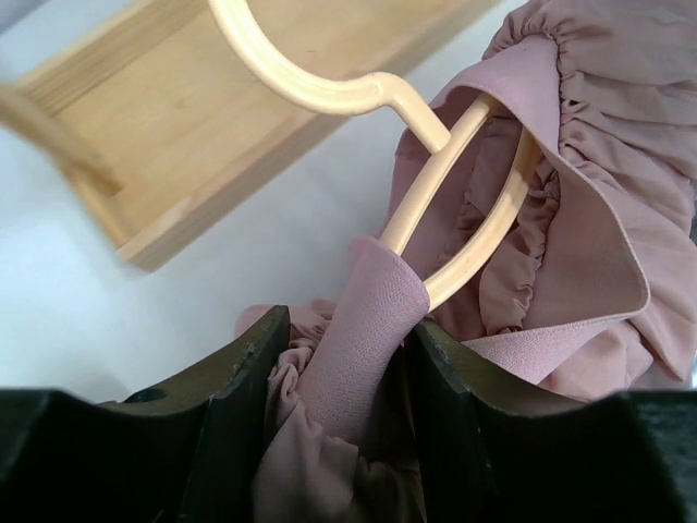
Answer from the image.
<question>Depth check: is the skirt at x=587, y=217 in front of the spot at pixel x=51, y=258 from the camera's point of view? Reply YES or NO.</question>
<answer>YES</answer>
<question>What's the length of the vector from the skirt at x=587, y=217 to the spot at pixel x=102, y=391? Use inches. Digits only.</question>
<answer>17.0</answer>
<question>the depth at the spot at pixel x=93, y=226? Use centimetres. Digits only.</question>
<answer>44.0</answer>
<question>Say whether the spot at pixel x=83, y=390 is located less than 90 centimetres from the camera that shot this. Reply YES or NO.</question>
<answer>YES</answer>
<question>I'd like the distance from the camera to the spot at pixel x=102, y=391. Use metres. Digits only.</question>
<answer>0.399</answer>
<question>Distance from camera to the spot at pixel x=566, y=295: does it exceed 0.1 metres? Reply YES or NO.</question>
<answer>YES</answer>
